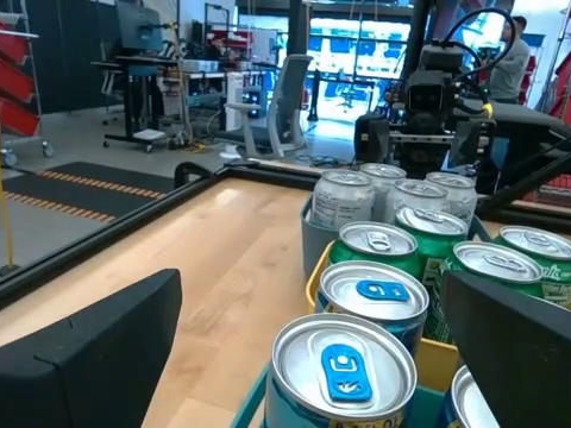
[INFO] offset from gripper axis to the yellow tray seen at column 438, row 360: Right by 9 cm, then down by 12 cm.
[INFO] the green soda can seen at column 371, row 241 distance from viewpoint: 27 cm.
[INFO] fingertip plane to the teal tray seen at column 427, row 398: 11 cm.
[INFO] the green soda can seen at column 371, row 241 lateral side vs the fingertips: Right.
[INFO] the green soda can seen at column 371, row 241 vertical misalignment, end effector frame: Down by 5 cm.
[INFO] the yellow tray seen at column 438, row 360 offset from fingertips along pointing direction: 11 cm.
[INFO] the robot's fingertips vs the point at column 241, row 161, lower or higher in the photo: Lower.
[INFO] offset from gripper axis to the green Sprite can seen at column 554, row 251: Right by 19 cm, then down by 7 cm.
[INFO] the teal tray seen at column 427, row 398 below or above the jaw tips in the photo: Below.
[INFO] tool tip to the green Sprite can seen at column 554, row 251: 26 cm.
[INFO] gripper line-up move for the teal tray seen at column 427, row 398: Right by 9 cm, then down by 15 cm.
